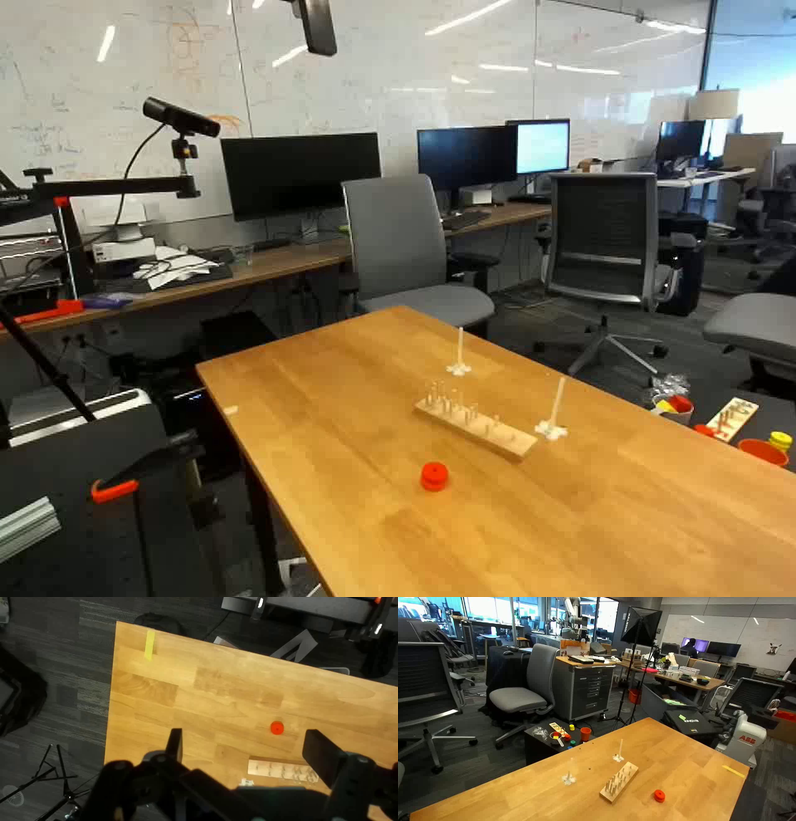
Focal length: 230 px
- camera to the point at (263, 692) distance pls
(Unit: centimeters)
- About 68.0 cm.
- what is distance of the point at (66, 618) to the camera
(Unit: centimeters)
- About 161.6 cm.
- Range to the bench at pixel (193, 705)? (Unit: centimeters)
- About 74.2 cm.
